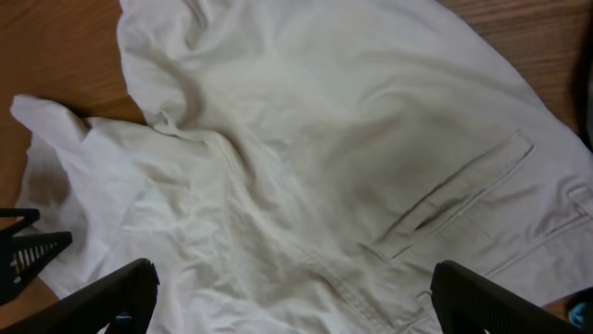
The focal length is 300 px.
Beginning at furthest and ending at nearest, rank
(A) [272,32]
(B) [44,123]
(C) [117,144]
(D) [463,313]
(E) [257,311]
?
1. (B) [44,123]
2. (C) [117,144]
3. (E) [257,311]
4. (A) [272,32]
5. (D) [463,313]

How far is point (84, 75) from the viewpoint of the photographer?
36.2cm

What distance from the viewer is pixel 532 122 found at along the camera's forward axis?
0.735 ft

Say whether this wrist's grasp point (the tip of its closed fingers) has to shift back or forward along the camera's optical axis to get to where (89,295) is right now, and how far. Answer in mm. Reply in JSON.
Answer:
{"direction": "back", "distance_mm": 27}

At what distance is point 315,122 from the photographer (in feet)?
0.913

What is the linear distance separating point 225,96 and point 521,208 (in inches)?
10.93

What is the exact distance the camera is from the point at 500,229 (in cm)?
24.0

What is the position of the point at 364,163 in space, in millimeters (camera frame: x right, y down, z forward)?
(63, -2, 269)

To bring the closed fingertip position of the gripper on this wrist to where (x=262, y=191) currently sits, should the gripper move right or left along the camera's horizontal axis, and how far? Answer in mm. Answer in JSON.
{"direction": "left", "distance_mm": 31}

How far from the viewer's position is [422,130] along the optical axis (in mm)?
250

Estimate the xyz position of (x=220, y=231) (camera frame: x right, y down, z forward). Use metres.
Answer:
(-0.080, 0.072, 0.328)

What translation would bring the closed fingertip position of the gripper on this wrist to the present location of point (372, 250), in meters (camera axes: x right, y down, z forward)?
(0.073, 0.044, 0.182)

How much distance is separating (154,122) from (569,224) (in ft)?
1.292

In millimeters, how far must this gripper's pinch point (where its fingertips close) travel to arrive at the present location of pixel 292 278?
227

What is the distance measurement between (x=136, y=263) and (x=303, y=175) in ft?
0.689

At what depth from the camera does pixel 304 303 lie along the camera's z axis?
0.306 metres

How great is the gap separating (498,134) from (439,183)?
58 millimetres

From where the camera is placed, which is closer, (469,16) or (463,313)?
(463,313)

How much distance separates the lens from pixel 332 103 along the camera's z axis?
271 millimetres

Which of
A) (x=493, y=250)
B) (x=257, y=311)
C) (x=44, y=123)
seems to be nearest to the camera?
(x=493, y=250)

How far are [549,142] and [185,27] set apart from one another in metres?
0.339

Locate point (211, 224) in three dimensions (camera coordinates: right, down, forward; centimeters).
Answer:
(-9.0, 6.5, 33.0)

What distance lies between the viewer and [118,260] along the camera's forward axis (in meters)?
0.383

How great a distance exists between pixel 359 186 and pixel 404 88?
0.092 meters

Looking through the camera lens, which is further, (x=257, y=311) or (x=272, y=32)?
(x=257, y=311)

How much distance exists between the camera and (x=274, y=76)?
0.285 m

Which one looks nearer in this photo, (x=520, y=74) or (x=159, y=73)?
(x=520, y=74)
